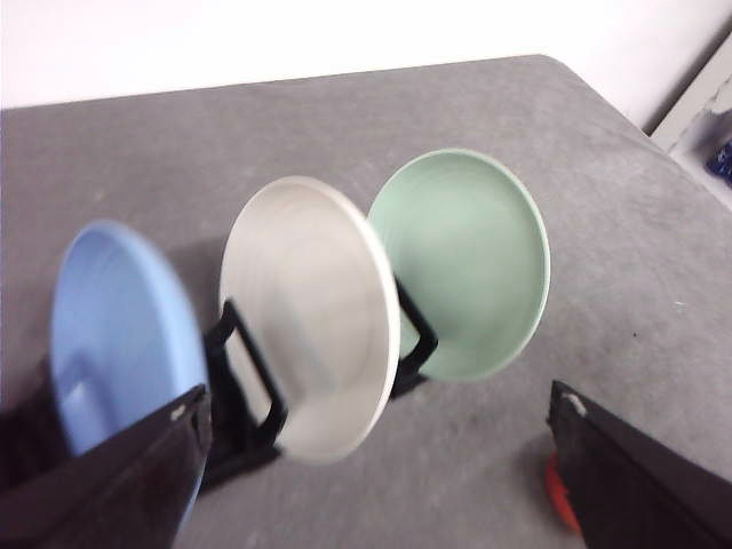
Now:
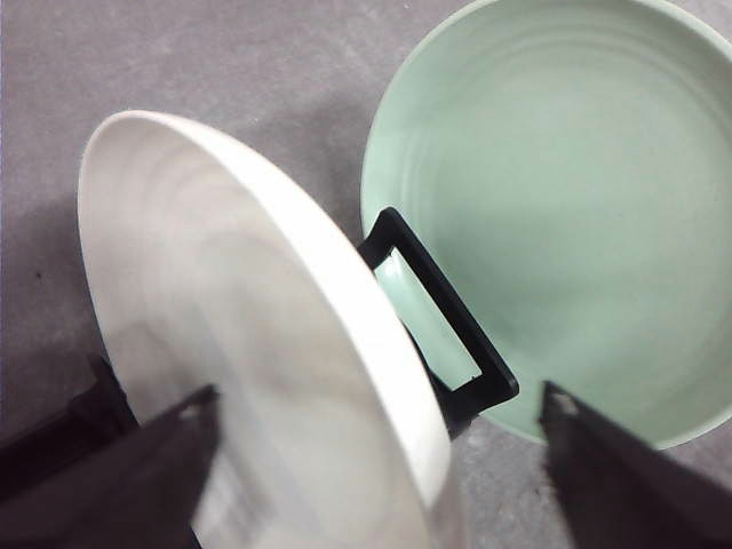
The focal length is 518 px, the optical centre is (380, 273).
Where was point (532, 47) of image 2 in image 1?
[445, 178]
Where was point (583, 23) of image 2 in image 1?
[465, 168]
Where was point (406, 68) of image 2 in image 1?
[387, 185]
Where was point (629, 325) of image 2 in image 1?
[494, 310]
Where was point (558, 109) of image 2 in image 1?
[458, 206]
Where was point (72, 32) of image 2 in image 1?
[198, 160]
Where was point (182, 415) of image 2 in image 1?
on the gripper
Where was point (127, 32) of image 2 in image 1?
[229, 163]
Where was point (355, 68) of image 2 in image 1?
[358, 192]
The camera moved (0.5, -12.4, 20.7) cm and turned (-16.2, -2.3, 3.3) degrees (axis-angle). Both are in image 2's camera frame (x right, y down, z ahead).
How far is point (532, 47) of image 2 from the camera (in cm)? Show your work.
Match in image 1: (445, 178)
Lens distortion: small
Without the rotation = (445, 178) rotated by (16.2, 2.3, -3.3) degrees = (463, 8)
Disparity in x = 463 - 532 = -69 px
Pixels from centre = 463 - 380 = 83 px
Depth = (focal length · move right - pixels from centre · move ahead) / disparity = (518 · 0.5 - 83 · 20.7) / (-69) = (259 - 1718.1) / (-69) = -1459.1 / (-69) = 21.1 cm
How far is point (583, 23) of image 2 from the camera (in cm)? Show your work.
Match in image 1: (465, 168)
Lens distortion: small
Without the rotation = (465, 168) rotated by (16.2, 2.3, -3.3) degrees = (486, -6)
Disparity in x = 486 - 583 = -97 px
Pixels from centre = 486 - 380 = 106 px
Depth = (focal length · move right - pixels from centre · move ahead) / disparity = (518 · 0.5 - 106 · 20.7) / (-97) = (259 - 2194.2) / (-97) = -1935.2 / (-97) = 20.0 cm
